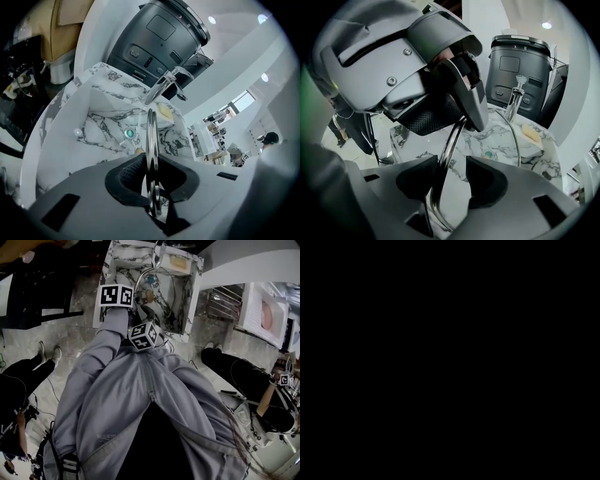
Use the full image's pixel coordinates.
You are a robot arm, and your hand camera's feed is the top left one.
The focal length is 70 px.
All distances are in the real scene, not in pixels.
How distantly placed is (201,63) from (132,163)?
1.026m

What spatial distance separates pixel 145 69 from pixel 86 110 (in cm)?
49.5

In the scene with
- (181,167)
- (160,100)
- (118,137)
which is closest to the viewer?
(181,167)

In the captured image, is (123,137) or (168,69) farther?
(168,69)

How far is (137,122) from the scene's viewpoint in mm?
324

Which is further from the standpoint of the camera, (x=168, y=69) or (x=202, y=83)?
(x=168, y=69)

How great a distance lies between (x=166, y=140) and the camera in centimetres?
39.0

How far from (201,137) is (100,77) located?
2.625 ft

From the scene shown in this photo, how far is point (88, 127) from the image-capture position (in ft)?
0.711

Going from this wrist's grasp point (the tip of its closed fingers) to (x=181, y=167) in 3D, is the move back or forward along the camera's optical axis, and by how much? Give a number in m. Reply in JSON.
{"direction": "back", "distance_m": 0.047}

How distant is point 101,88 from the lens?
18.8 centimetres

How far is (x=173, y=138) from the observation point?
0.351 meters

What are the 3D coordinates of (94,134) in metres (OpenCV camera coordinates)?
(-0.205, 0.058, 0.220)

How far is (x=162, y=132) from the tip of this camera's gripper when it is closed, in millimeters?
329

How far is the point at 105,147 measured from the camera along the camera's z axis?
224 mm

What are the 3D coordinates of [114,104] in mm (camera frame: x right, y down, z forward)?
(-121, -53, 227)

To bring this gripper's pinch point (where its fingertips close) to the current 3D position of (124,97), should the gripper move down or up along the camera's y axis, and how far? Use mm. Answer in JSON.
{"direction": "up", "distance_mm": 127}

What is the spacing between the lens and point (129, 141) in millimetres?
298

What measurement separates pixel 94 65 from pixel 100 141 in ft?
0.852

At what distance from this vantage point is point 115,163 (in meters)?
0.068

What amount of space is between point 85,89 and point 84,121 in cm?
14.1

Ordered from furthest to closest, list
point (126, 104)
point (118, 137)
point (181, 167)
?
point (118, 137) → point (126, 104) → point (181, 167)

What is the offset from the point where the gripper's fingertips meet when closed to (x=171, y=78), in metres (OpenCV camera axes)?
(0.057, -0.172, 0.077)

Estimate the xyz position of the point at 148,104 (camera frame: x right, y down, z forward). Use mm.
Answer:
(-3, -61, 276)

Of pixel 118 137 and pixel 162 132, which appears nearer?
pixel 118 137

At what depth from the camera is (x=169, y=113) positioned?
0.366 metres

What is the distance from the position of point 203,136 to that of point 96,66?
830mm
